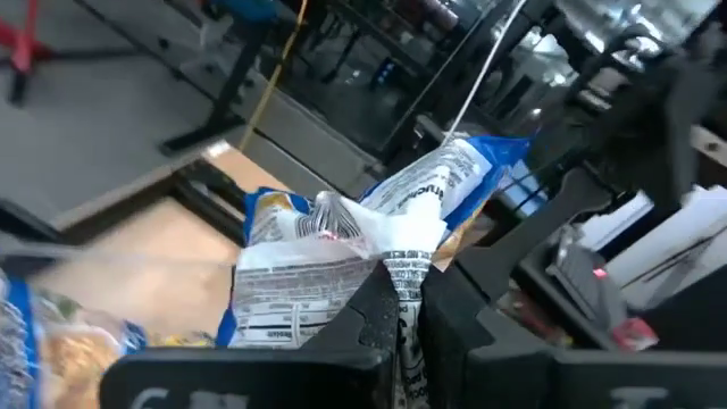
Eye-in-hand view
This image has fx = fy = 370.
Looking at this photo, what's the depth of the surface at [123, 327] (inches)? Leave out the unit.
9.3
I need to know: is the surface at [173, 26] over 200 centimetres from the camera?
yes
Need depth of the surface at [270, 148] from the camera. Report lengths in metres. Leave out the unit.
2.346
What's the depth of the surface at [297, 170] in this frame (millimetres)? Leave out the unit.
2353
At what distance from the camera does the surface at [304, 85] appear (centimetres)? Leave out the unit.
337.7
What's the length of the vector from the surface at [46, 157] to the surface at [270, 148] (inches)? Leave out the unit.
46.3
